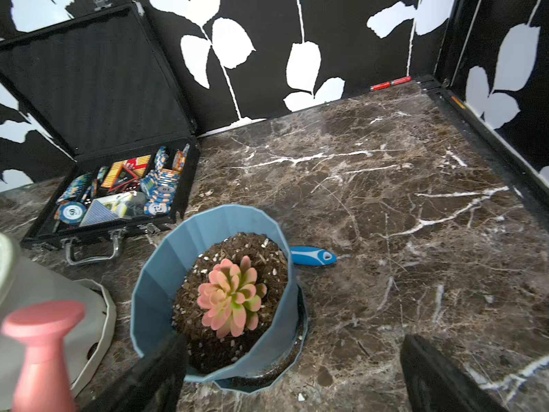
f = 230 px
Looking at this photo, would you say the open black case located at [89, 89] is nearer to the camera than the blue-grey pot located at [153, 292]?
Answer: no
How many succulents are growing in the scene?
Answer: There is one succulent.
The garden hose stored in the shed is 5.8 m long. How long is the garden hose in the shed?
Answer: The garden hose is 5.8 m long.
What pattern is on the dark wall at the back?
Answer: White leaves on stems
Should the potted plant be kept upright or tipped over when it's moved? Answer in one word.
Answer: Upright
